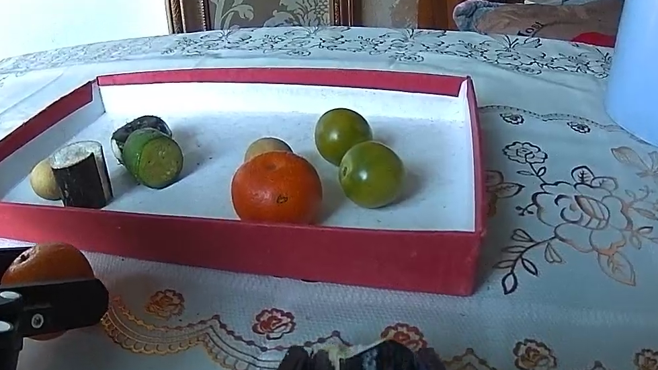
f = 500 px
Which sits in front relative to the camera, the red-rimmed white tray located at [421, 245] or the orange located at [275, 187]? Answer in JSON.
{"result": "red-rimmed white tray"}
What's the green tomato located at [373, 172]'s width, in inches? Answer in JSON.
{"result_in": 1.3}
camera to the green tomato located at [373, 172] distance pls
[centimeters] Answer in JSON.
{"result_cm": 24.8}
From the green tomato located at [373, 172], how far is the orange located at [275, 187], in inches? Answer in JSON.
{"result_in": 2.0}
